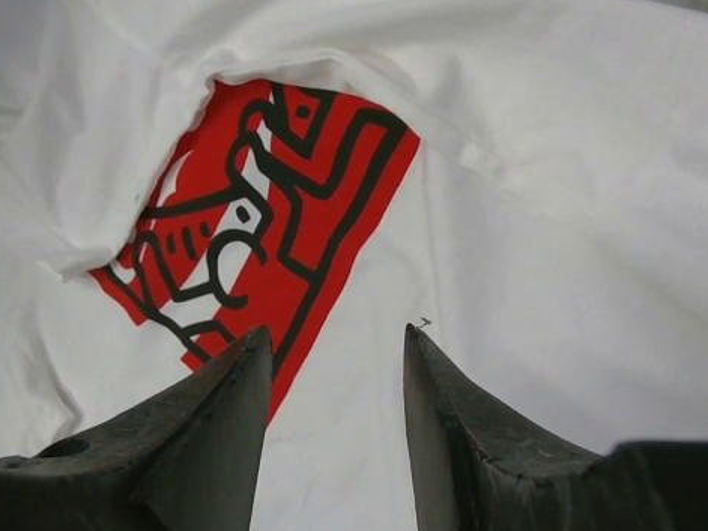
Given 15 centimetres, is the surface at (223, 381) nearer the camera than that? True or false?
true

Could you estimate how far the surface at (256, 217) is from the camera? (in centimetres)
30.6 centimetres

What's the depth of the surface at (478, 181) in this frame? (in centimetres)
24.7 centimetres

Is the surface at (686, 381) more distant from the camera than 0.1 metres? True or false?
true

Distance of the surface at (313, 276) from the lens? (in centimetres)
29.2 centimetres

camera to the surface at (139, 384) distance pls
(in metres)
0.363 metres

